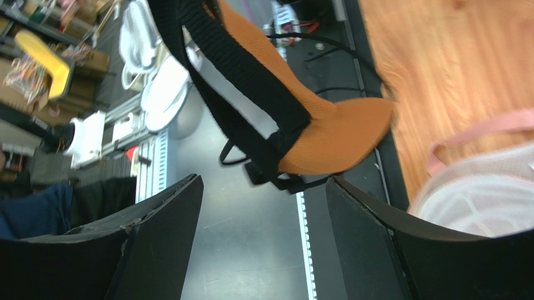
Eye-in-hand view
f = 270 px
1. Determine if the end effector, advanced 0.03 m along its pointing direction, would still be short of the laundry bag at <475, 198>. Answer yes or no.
yes
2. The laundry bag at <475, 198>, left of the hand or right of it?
Confirmed: right.
